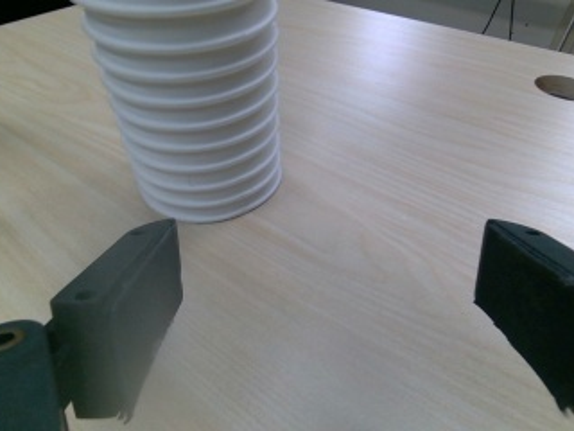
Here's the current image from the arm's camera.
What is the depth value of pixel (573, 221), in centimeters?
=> I'd say 21.2cm.
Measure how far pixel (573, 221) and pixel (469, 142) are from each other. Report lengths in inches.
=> About 3.3in, straight-line.
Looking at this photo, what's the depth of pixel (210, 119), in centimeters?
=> Pixel (210, 119) sits about 17.4cm away.
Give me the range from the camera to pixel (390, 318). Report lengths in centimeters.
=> The camera is 17.1cm from pixel (390, 318).
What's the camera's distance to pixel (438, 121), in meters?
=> Roughly 0.289m from the viewpoint.
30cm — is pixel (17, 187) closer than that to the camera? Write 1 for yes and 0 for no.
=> 1
